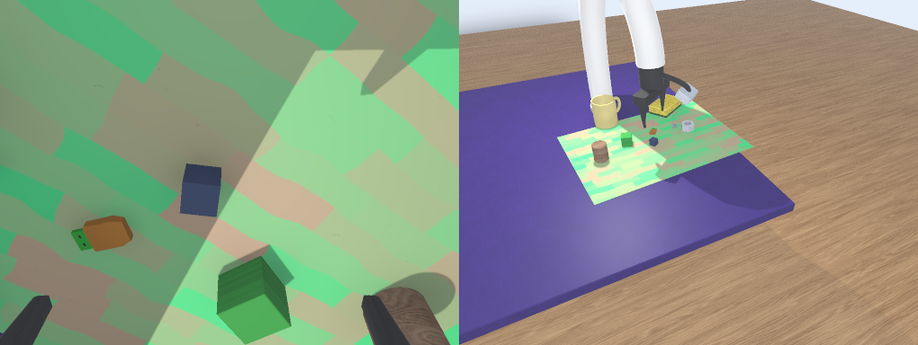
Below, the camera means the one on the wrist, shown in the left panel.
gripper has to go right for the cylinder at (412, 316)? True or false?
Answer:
True
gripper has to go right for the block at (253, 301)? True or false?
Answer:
True
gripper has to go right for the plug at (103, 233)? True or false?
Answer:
False
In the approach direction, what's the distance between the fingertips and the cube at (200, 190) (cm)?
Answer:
That'd be 7.6 cm.
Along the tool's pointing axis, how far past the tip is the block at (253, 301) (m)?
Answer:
Approximately 0.064 m.
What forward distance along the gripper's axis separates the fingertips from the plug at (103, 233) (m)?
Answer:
Looks like 0.087 m.
